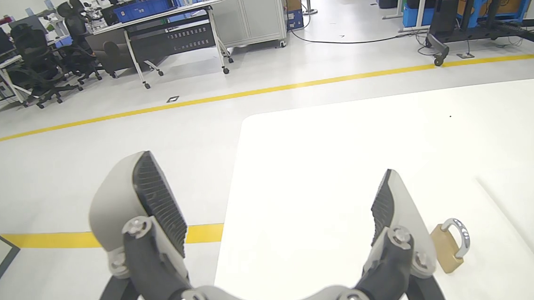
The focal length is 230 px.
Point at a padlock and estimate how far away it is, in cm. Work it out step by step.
Pixel: (448, 248)
Edge pixels: (445, 221), (459, 266)
Size in pixels = sqrt((459 - 445)^2 + (266 - 221)^2) = 47 px
True size: about 5.1 cm
Distance from the camera = focal length * true size / size in pixels = 230 * 5.1 / 47 = 25.0 cm
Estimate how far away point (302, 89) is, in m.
2.049
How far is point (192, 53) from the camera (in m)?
3.564
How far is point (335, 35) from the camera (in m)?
2.904
